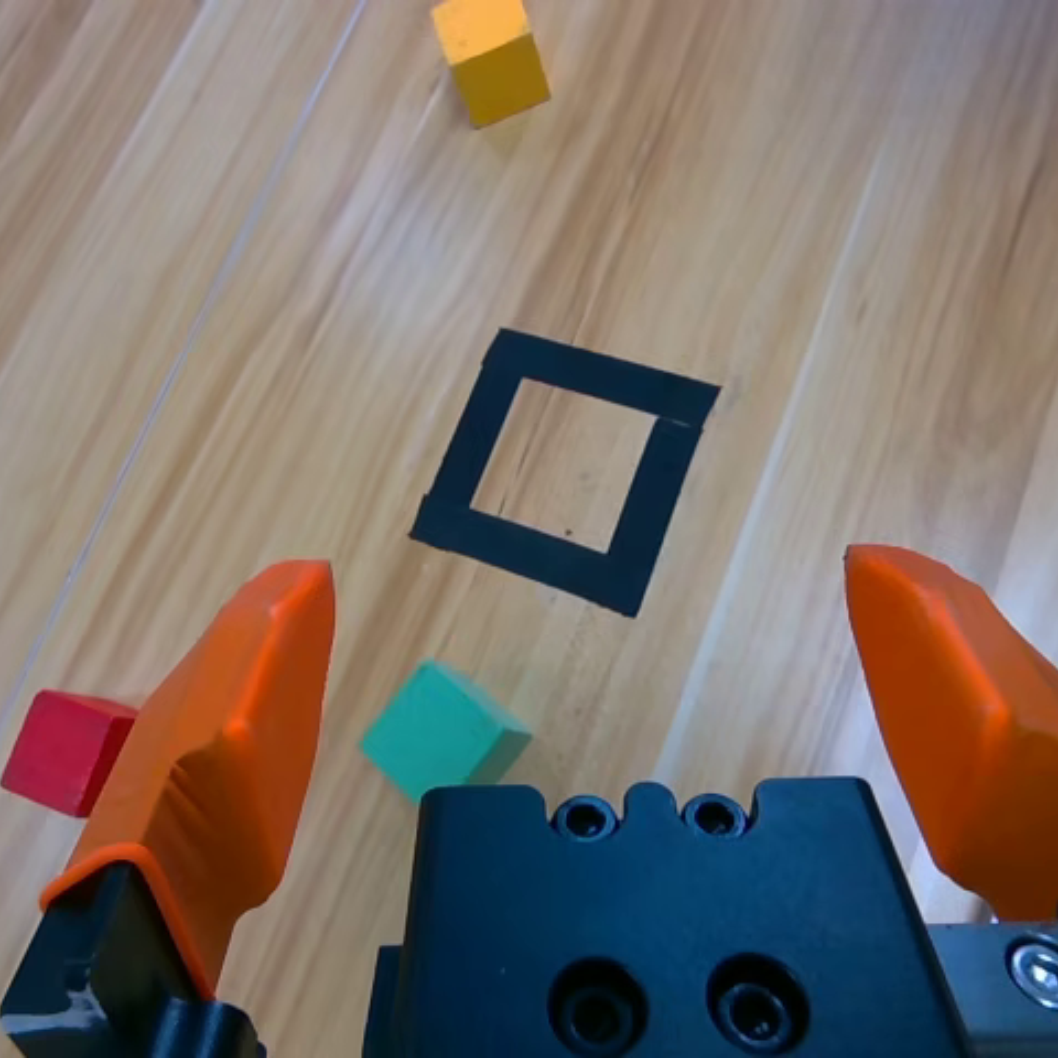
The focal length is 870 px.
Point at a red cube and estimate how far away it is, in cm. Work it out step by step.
Pixel: (71, 737)
Opposite edges: (43, 805), (89, 698)
Span in pixels = √((89 - 43)² + (805 - 698)²) = 116 px
True span ≈ 4.4 cm
Depth = focal length · true span / span in pixels = 870 · 4.4 / 116 = 33.0 cm
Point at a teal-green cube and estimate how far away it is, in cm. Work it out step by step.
Pixel: (439, 737)
Opposite edges: (404, 789), (484, 692)
Span in pixels = √((484 - 404)² + (789 - 692)²) = 126 px
True span ≈ 4.3 cm
Depth = focal length · true span / span in pixels = 870 · 4.3 / 126 = 29.7 cm
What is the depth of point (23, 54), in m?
0.52
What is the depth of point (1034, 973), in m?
0.07
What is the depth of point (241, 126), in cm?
46.1
